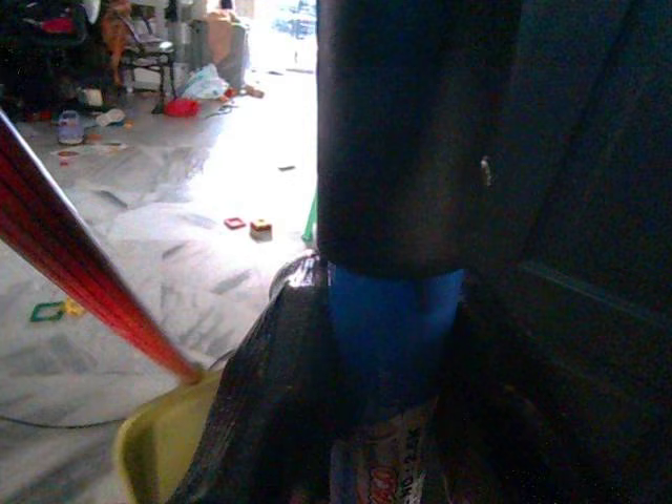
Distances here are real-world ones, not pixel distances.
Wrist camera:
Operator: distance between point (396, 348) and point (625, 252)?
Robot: 0.478 m.
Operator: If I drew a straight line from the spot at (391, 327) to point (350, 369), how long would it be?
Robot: 0.011 m.
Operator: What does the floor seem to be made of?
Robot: The floor seems to be made of polished marble or marble-look tile.
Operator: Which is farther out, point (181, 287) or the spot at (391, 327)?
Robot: Point (181, 287).
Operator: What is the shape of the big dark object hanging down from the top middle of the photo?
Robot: Like a cylinder
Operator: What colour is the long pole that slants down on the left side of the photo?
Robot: The pole is red.
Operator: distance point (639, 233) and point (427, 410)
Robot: 0.463 m.
